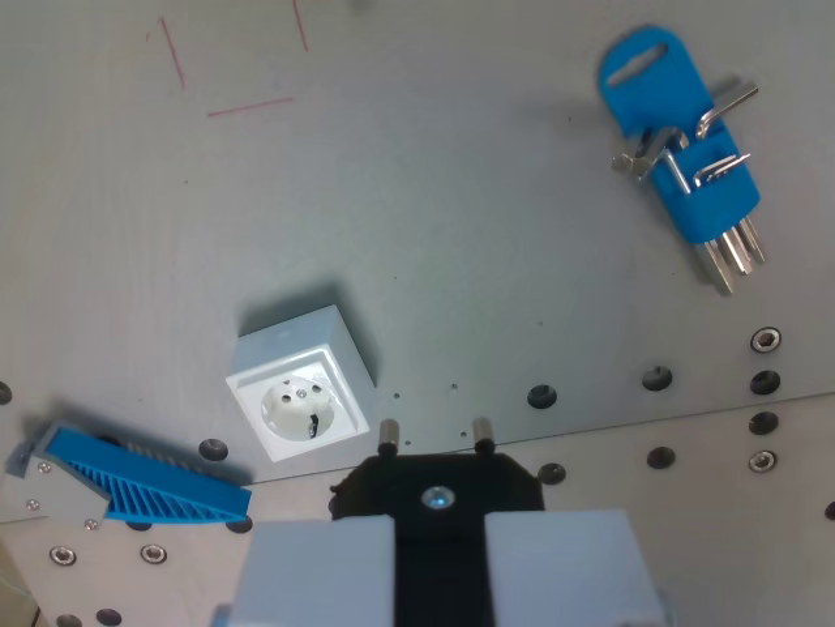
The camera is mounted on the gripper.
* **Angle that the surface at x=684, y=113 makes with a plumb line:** 85°
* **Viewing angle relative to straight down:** 29°
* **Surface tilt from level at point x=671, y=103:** 3°
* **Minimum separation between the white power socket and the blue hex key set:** 16.0cm
